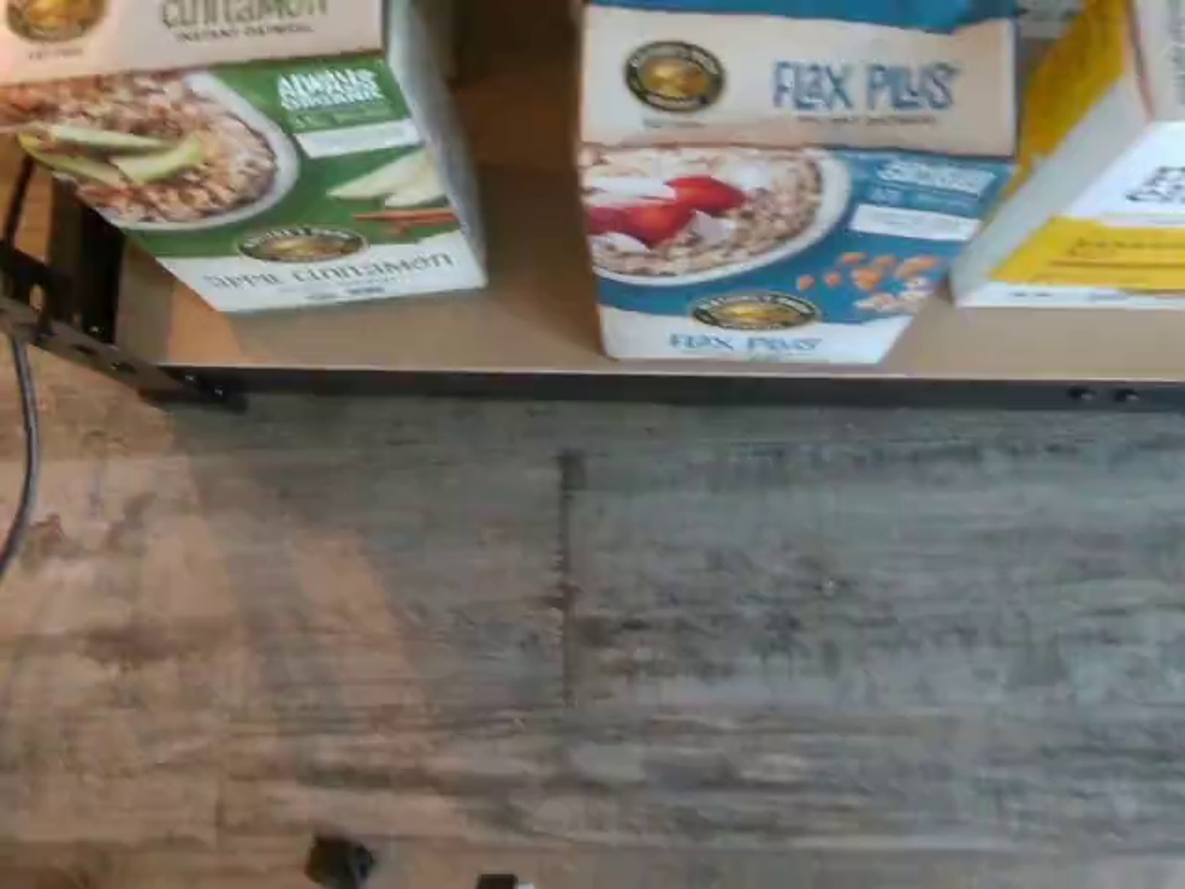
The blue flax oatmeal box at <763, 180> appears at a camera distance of 33 centimetres.
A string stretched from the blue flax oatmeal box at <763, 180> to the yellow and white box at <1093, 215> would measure 13 centimetres.
